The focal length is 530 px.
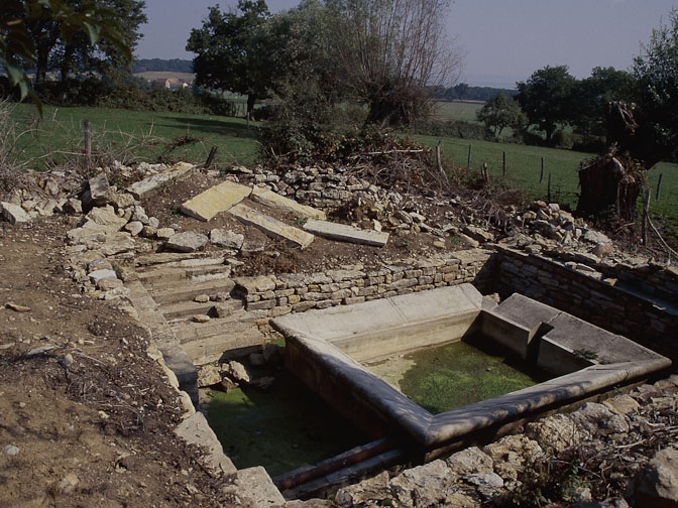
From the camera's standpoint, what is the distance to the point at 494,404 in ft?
15.9

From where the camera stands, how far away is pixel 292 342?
5885mm

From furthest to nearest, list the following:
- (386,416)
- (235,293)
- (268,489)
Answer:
(235,293) → (386,416) → (268,489)

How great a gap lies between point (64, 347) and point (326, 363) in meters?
2.41

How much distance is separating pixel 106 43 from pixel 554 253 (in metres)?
29.2

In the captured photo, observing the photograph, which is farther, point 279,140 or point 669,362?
point 279,140

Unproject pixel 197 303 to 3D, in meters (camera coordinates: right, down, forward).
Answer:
(-1.82, 0.64, 6.80)

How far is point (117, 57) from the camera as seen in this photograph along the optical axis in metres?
29.7

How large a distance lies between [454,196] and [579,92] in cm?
3718

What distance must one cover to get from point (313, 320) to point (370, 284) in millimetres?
1774

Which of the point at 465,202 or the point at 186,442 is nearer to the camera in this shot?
the point at 186,442

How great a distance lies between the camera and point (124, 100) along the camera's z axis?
3080 centimetres

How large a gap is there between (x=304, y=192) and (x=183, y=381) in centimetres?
561

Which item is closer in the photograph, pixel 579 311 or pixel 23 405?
pixel 23 405

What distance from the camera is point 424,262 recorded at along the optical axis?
843cm

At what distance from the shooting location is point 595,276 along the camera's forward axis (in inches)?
309

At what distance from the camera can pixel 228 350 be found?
6.48m

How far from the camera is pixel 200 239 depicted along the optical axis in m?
7.59

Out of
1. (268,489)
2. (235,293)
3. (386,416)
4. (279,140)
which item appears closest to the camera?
(268,489)

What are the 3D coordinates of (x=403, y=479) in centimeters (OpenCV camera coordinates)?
(42, 148, 351)

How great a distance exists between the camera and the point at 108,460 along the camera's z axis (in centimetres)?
310

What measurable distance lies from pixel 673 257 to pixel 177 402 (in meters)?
9.36

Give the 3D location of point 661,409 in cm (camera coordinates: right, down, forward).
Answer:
(267, 129, 449)
